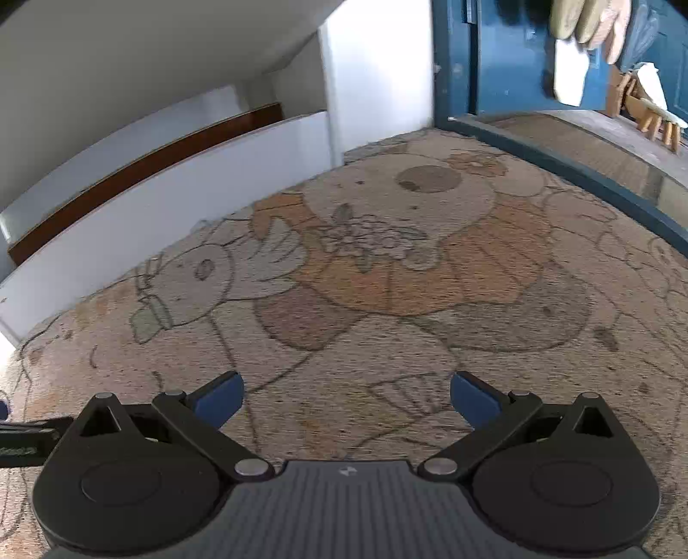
Q1. Tell me if the beige doormat @ (x=202, y=275) is nearer to the camera than 700 millimetres.
A1. yep

Q2. Say how far the spot at pixel (x=483, y=324) is from the beige doormat @ (x=202, y=275). Spell it out.
A2. two hundred forty-five millimetres

Q3. Is the spot at pixel (x=268, y=136) located more distant from the camera compared to the spot at pixel (x=228, y=407)?
A3. yep

Q4. Distance of the spot at pixel (x=483, y=324) from the lens? Spell it out.
A4. two hundred seventeen millimetres

Q5. Give me the depth of the spot at pixel (x=433, y=84). Spell it out.
A5. four hundred fifty-three millimetres

